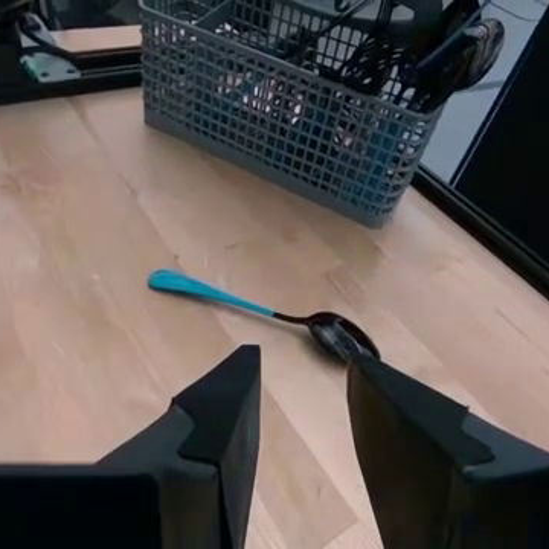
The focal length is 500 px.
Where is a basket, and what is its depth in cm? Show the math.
Pixel: (331, 142)
Opposite edges: (142, 26), (420, 155)
Apparent span = √((420 − 142)² + (155 − 26)²) = 306 px
Physical span ≈ 30.7 cm
Distance = focal length × physical span ÷ apparent span = 500 × 30.7 ÷ 306 = 50.2 cm
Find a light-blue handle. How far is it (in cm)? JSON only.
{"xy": [165, 281], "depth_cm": 40.9}
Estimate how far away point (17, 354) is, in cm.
34.9
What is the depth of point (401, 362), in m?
0.397
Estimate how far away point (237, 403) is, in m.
0.075
